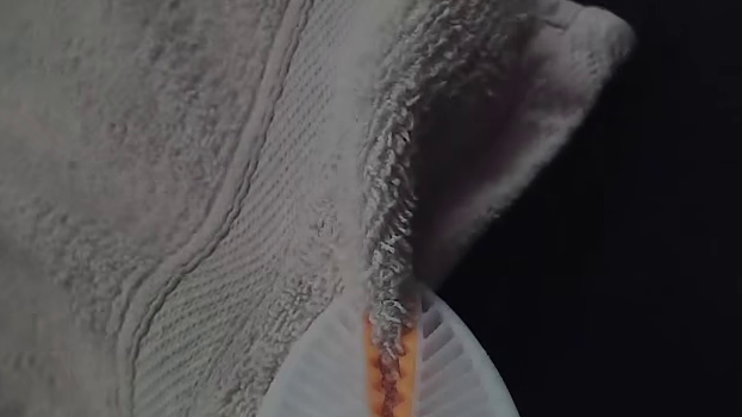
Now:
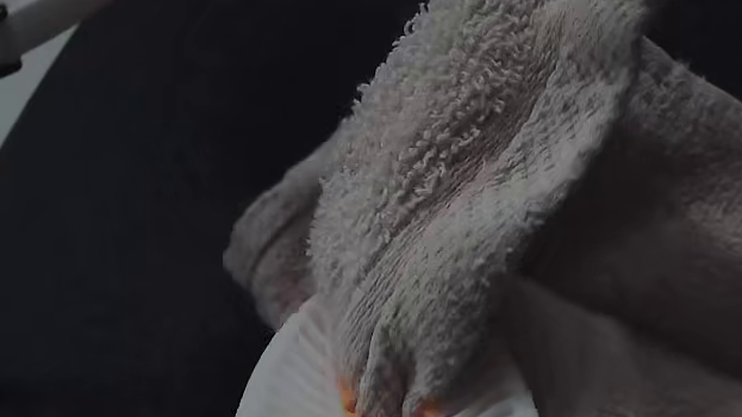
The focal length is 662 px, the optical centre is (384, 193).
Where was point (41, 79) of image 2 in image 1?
out of view
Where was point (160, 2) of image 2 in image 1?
out of view
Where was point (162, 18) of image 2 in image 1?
out of view
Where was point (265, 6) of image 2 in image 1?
out of view
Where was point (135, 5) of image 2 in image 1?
out of view
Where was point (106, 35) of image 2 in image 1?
out of view
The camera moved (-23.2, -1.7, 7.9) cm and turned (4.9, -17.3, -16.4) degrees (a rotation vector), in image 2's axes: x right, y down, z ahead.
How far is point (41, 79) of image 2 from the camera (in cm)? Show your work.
Match in image 1: out of view, so can't triangulate
Depth ≈ 35.5 cm
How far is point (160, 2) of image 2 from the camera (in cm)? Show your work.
Match in image 1: out of view, so can't triangulate
Depth ≈ 31.6 cm
